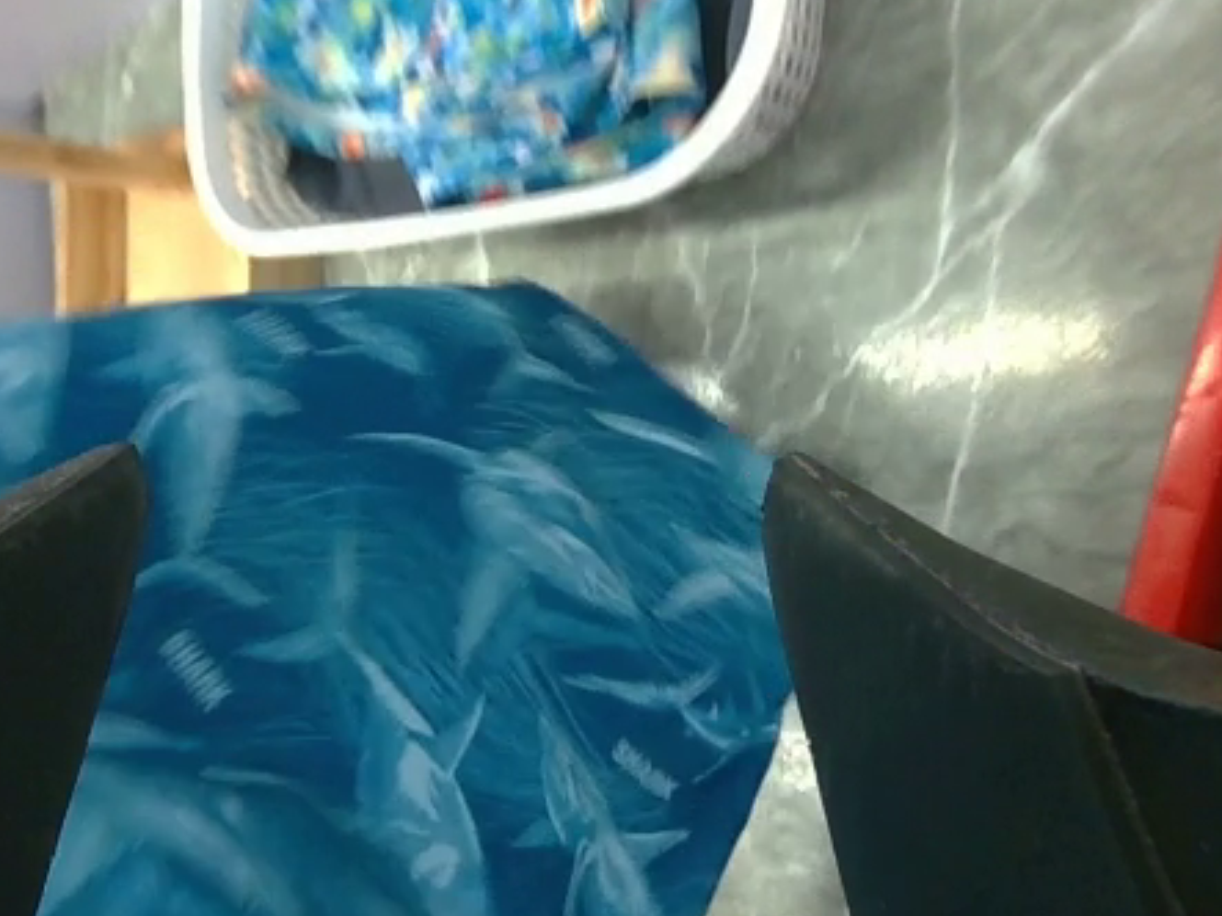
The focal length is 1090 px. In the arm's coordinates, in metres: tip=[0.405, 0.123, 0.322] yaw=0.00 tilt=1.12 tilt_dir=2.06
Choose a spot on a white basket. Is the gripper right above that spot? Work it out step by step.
White basket: at (768, 15)
Going straight down, the gripper lands at: (1099, 424)
Gap right in the picture ≈ -0.072 m
Gap up in the picture ≈ 0.136 m
Picture right, in the arm's axes = (cos(yaw), sin(yaw)) = (cos(0.00), sin(0.00)) = (1.000, 0.000)
Picture up, in the arm's axes = (-sin(yaw), cos(yaw)) = (0.000, 1.000)
Move = gap right · picture right + gap up · picture up = -0.072 · (1.000, 0.000) + 0.136 · (0.000, 1.000) = (-0.072, 0.136) m
Goal = tip + move = (0.405, 0.123) + (-0.072, 0.136) = (0.333, 0.259) m
Distance to move = √((-0.072)² + 0.136²) = 0.154 m
Lined up (within 0.02 m)? 0.154 ≥ 0.02, so no
